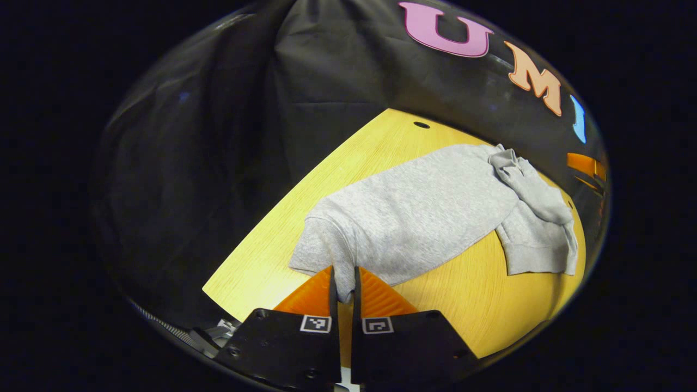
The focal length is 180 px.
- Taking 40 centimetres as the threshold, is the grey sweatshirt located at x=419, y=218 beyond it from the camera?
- No.
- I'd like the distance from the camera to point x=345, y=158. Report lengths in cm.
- 29.6 centimetres.
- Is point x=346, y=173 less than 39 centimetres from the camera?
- Yes.
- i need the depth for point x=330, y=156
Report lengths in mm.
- 296 millimetres.
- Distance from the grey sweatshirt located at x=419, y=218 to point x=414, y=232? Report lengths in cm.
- 2.5 centimetres.
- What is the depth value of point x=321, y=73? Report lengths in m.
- 0.431 metres.
